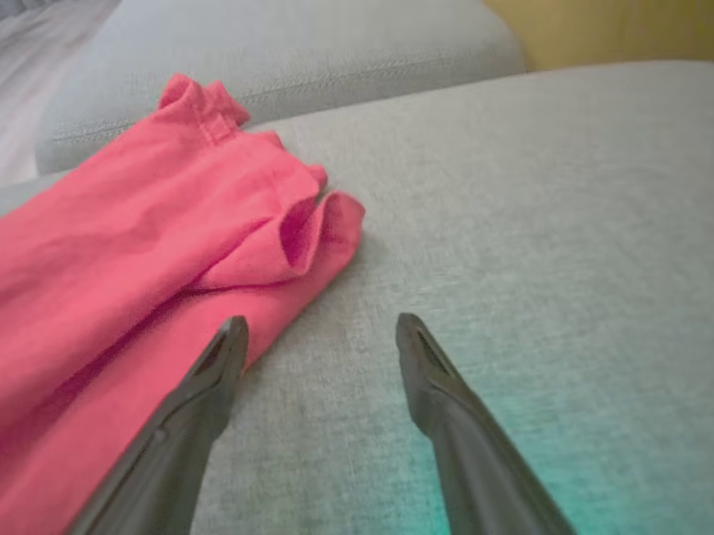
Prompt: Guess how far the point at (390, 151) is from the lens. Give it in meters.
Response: about 0.194 m

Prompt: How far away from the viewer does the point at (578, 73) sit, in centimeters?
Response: about 26.2 cm

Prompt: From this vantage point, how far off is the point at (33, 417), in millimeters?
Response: about 86 mm

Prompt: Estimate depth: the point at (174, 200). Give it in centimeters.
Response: about 15.1 cm

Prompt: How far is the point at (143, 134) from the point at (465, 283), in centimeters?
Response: about 18.7 cm

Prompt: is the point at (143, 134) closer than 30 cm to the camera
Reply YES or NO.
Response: YES

